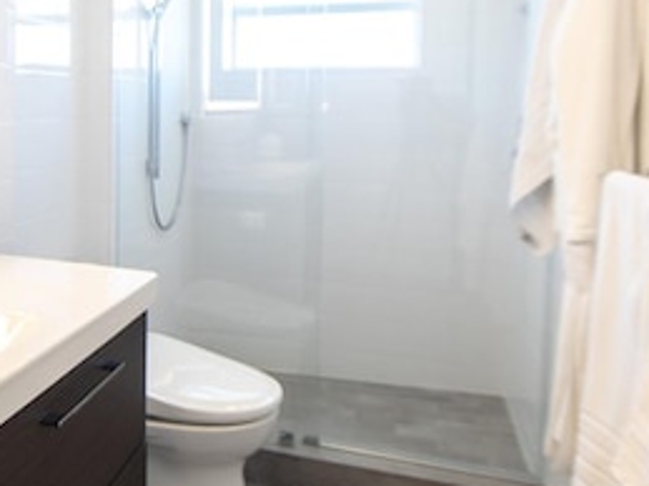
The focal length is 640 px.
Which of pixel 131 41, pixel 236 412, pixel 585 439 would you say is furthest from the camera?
pixel 131 41

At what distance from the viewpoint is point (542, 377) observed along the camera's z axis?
7.71ft

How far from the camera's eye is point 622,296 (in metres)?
1.19

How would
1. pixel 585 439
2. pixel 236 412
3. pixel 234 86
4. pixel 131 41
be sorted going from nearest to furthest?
pixel 585 439 < pixel 236 412 < pixel 131 41 < pixel 234 86

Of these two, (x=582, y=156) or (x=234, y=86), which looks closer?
(x=582, y=156)

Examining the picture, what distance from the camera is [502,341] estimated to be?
2713mm

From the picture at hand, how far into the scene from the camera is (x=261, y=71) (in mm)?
2505

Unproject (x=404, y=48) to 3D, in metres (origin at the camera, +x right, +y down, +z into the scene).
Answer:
(0.30, -0.77, 2.51)

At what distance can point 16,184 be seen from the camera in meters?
1.57

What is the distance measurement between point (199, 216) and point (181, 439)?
3.66 feet

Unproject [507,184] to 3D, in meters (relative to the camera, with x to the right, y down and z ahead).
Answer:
(0.64, -0.24, 2.55)

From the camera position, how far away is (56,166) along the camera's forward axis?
71.3 inches

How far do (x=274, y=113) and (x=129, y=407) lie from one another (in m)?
1.56

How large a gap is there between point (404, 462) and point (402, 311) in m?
0.61

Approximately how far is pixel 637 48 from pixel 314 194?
1.40m

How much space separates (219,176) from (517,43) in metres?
1.24

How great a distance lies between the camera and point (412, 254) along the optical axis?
106 inches

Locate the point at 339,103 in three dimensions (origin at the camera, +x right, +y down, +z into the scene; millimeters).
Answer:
(45, -567, 2563)

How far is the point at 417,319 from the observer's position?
274 centimetres

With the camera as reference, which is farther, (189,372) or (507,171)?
(507,171)

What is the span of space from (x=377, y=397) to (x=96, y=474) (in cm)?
168

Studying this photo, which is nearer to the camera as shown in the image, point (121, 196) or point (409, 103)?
point (121, 196)

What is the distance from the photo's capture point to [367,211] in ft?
8.76
